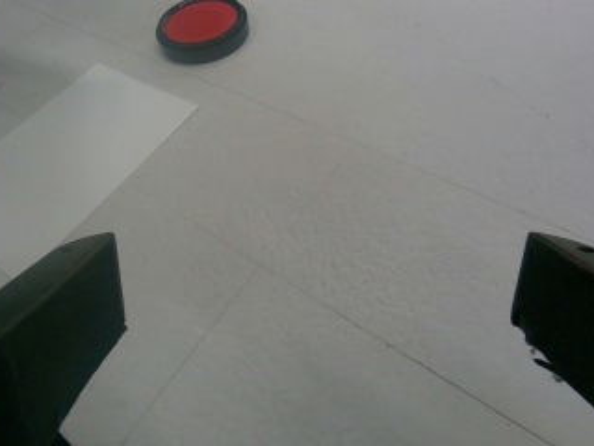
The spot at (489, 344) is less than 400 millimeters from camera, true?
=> yes
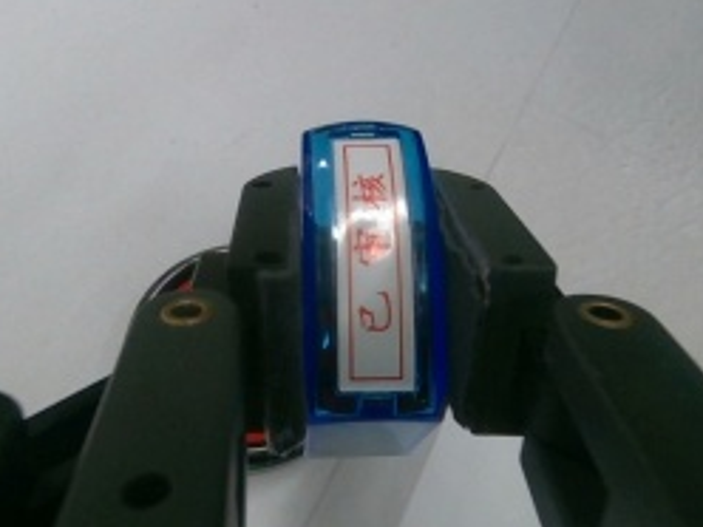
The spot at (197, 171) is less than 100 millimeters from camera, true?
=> no
